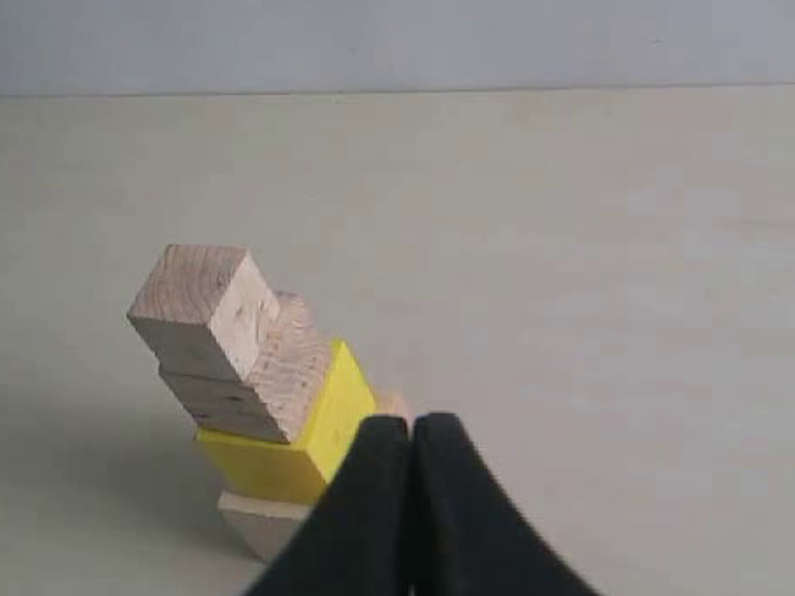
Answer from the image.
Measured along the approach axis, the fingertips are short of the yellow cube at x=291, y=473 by 241 mm.
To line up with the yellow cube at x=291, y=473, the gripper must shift left.
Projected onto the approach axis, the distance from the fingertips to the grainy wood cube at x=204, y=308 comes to 200 mm.
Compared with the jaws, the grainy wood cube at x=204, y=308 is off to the left.
